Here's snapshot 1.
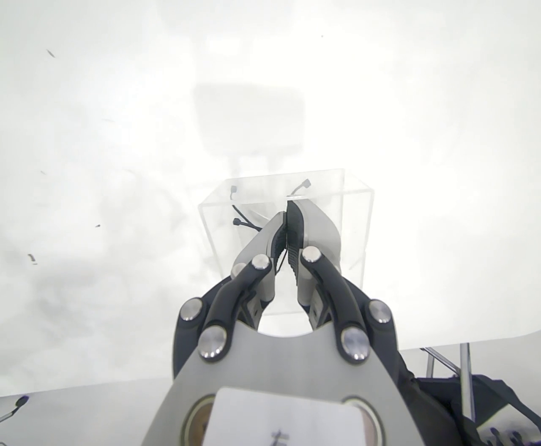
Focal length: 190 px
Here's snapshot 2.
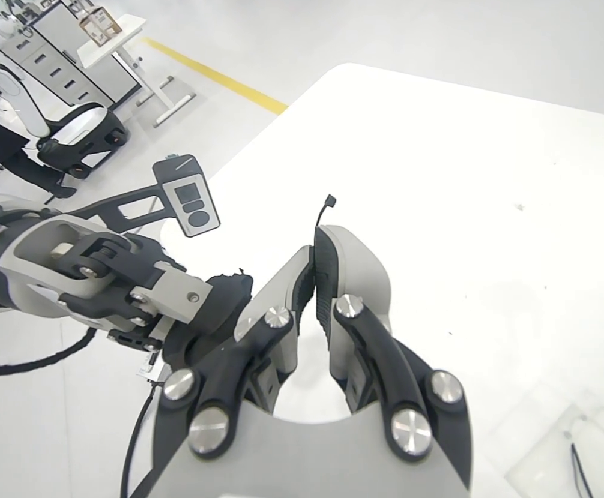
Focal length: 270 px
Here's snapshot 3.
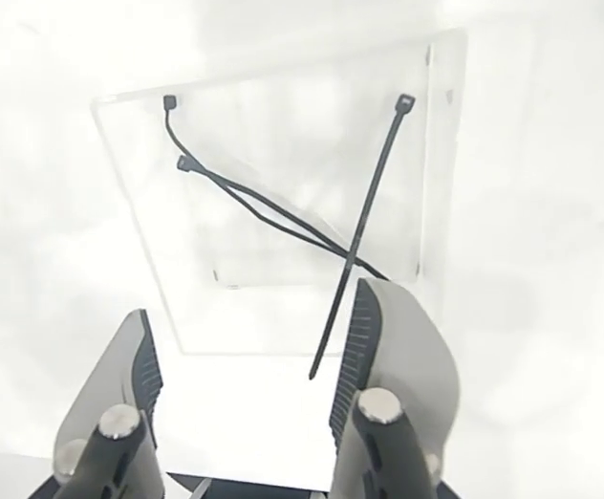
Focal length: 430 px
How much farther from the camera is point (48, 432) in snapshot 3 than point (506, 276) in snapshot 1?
9.5cm
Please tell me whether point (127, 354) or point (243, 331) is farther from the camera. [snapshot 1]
Point (127, 354)
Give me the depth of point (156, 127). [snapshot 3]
15.9cm
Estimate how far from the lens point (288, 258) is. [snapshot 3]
17.9cm
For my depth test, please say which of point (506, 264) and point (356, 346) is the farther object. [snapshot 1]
Point (506, 264)
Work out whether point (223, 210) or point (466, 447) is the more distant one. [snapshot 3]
Point (466, 447)
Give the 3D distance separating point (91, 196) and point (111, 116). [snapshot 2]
79.1cm
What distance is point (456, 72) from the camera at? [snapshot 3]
14.1cm
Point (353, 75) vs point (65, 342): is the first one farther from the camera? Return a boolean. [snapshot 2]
False
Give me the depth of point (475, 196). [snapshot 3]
15.7cm
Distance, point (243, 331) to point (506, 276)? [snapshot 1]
25.5cm
